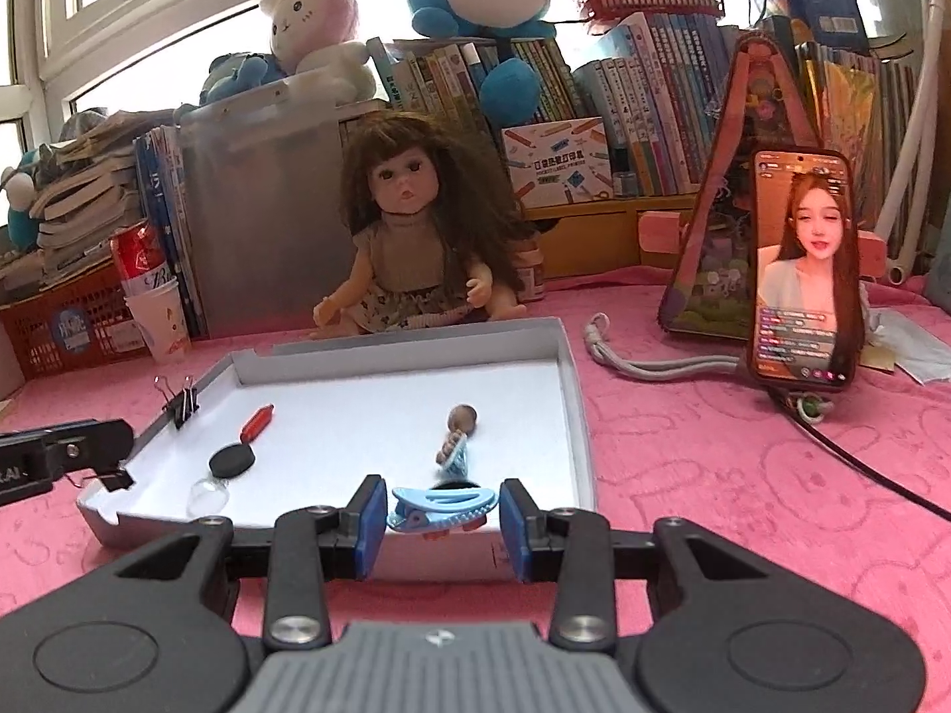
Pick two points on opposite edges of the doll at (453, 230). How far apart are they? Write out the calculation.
Actual size ≈ 19.4 cm
Endpoints: (346, 223), (528, 236)
Apparent size = √((528 - 346)² + (236 - 223)²) = 182 px
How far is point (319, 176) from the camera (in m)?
0.557
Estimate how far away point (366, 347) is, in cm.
42.1
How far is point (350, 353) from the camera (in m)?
0.425
